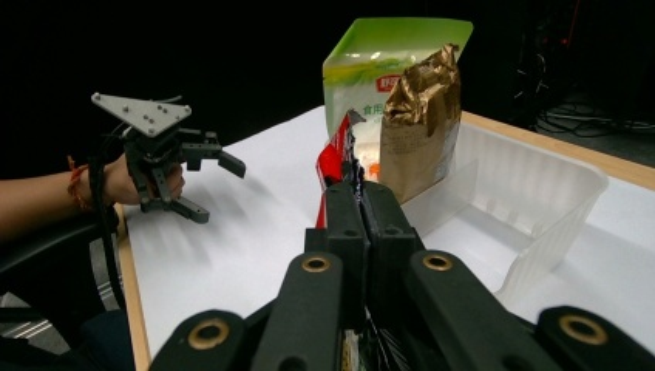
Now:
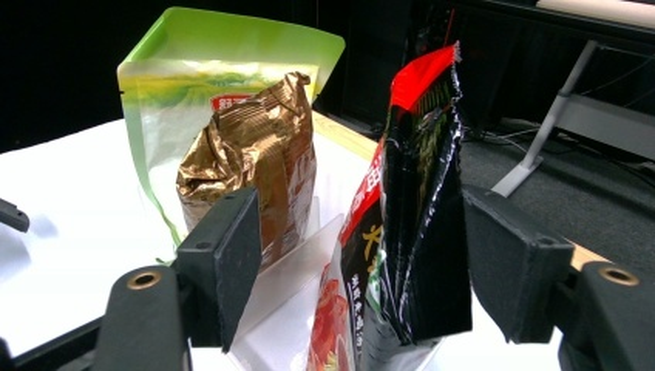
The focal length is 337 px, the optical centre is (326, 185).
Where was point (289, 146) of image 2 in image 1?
[448, 91]
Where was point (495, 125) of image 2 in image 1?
[646, 114]
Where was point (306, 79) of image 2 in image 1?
[456, 47]
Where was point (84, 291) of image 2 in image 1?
[286, 225]
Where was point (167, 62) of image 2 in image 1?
[351, 55]
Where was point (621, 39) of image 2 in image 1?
out of view
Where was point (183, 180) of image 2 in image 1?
[387, 110]
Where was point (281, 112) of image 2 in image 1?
[442, 69]
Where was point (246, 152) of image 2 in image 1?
[421, 95]
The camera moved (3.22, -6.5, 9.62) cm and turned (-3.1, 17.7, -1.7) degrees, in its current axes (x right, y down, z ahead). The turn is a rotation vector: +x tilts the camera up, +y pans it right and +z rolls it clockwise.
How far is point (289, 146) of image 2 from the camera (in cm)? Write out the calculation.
Match in image 1: (448, 91)
Lens distortion: small
Corrected for the turn = (448, 91) rotated by (3.1, -17.7, 1.7) degrees = (343, 79)
Parallax in y = 79 − 146 = -67 px
Pixels from centre = 79 − 185 = -106 px
Depth = (focal length × move down − pixels from centre × move ahead) ÷ parallax = (337 × (-6.5) − (-106) × 9.62) ÷ (-67) = (-2190.5 − (-1019.72)) ÷ (-67) = -1170.78 ÷ (-67) = 17.5 cm
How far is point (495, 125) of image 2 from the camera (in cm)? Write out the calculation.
Match in image 1: (646, 114)
Lens distortion: small
Corrected for the turn = (646, 114) rotated by (3.1, -17.7, 1.7) degrees = (493, 117)
Parallax in y = 117 − 125 = -8 px, too small to triangulate
Depth by eye ≈ 181.9 cm
